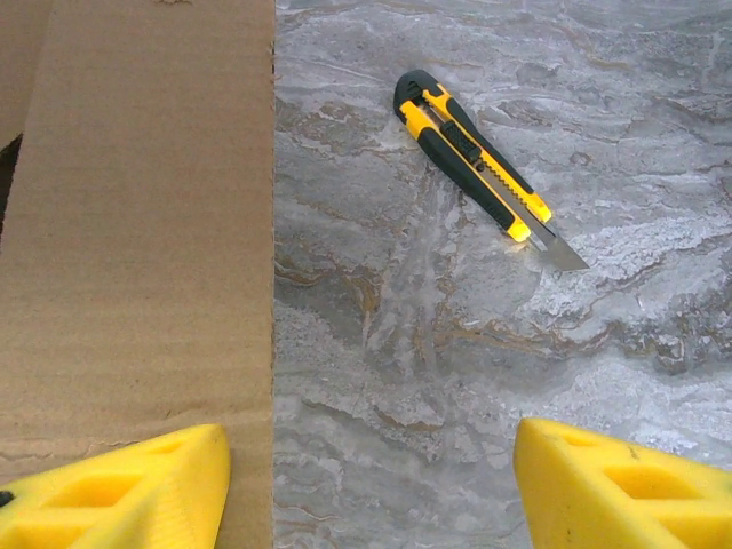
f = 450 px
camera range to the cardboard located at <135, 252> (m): 0.101
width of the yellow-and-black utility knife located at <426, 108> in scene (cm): 3.4
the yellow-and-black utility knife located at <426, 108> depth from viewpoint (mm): 309
